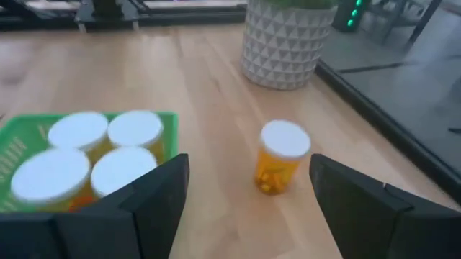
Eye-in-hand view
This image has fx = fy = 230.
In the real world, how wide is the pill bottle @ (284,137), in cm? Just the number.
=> 3.9
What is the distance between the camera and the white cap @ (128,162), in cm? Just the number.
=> 17.4
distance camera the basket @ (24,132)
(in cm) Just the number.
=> 21.6
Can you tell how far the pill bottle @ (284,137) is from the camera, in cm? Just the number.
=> 21.1
